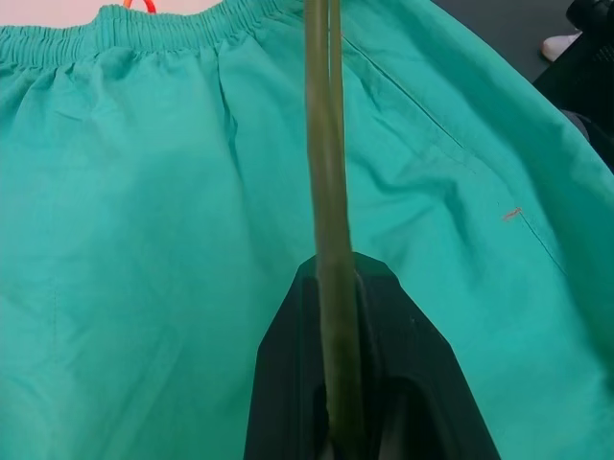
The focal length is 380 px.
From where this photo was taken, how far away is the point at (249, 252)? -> 16.1 cm
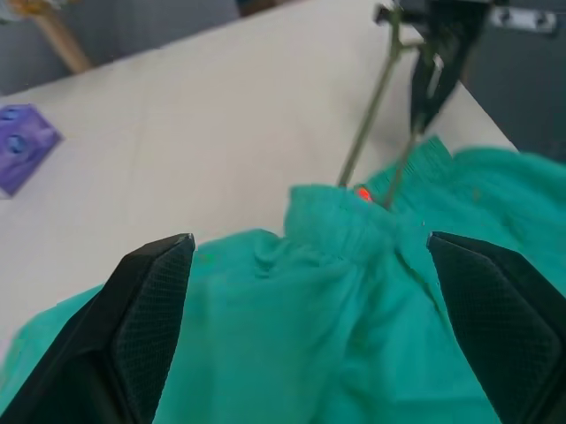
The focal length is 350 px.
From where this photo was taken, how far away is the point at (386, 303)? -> 20.9 cm
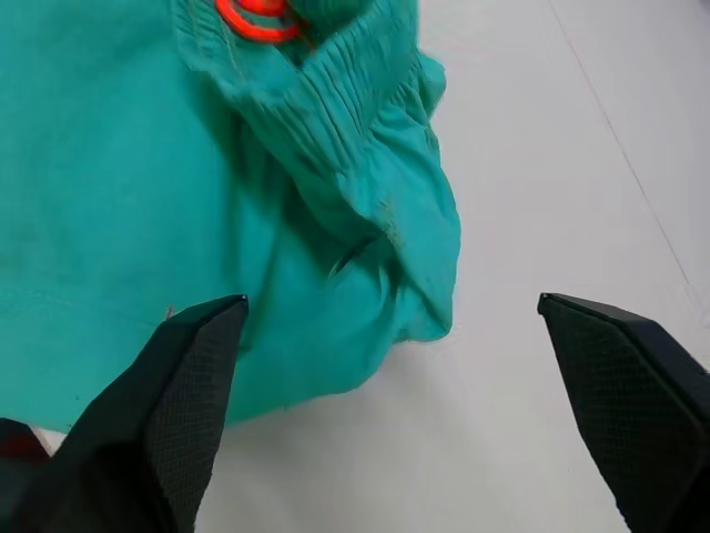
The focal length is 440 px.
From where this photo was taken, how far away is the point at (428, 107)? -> 21.2 cm
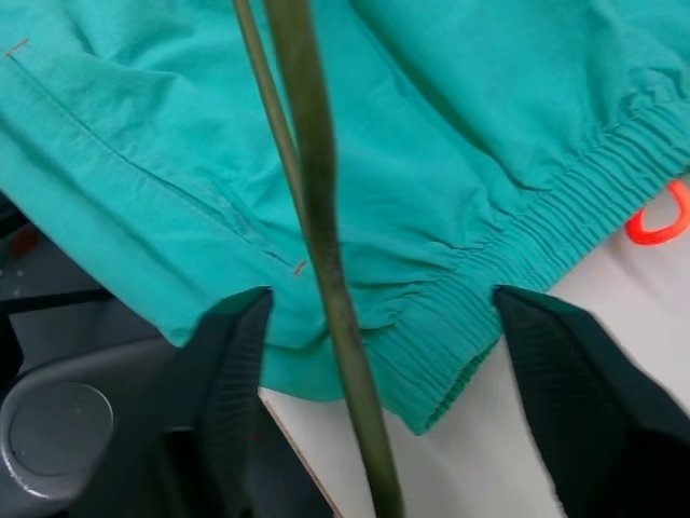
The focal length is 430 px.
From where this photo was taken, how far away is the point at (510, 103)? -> 13.7 cm
